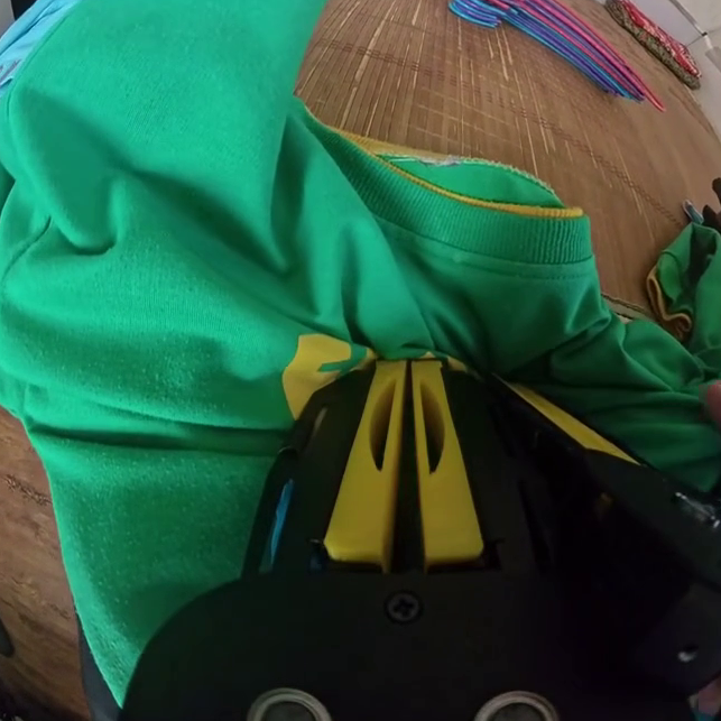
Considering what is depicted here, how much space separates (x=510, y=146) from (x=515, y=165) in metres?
0.024

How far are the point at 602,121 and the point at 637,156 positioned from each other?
0.262ft

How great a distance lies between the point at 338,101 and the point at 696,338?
383 millimetres

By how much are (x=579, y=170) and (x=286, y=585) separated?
0.387 m

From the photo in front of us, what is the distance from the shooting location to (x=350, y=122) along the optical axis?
19.4 centimetres

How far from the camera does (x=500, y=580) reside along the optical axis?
0.046 metres

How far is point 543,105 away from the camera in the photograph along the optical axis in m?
0.255

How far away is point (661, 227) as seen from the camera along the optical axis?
10.51 inches

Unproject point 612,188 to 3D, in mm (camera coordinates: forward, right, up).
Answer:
(250, 278, 199)

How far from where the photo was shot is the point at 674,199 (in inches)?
11.90

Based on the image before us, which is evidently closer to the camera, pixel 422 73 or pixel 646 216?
pixel 422 73

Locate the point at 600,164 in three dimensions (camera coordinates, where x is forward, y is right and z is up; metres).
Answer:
(0.255, 0.270, 0.234)

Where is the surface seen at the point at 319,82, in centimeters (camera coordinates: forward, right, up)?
(19.8, -4.4, 22.2)

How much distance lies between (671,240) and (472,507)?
476 mm

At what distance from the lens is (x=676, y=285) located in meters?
0.208

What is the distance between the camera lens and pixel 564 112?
0.864 ft

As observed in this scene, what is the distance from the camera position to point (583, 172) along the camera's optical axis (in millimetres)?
241

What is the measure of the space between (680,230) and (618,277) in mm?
272

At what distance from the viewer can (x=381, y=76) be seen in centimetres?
21.2
